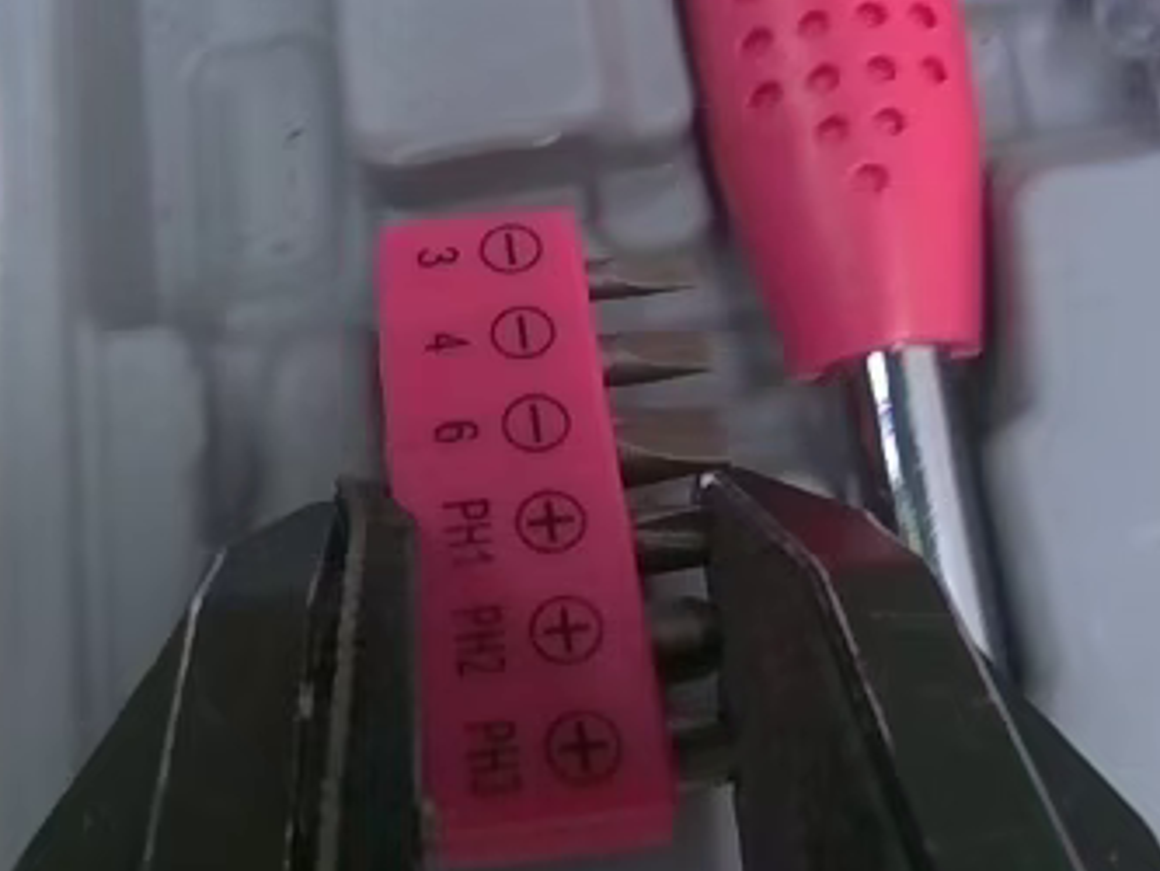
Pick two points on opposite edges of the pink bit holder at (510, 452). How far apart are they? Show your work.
Physical span ≈ 4.9 cm
Endpoints: (481, 213), (561, 860)
Span in pixels = sqrt((561 - 481)^2 + (860 - 213)^2) = 652 px
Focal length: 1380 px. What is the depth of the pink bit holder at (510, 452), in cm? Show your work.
Depth = focal length * physical span / span in pixels = 1380 * 4.9 / 652 = 10.4 cm
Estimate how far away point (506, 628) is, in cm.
9.9
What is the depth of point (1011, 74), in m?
0.116
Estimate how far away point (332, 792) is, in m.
0.065
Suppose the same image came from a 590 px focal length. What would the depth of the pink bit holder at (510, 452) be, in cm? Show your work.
Depth = focal length * physical span / span in pixels = 590 * 4.9 / 652 = 4.4 cm
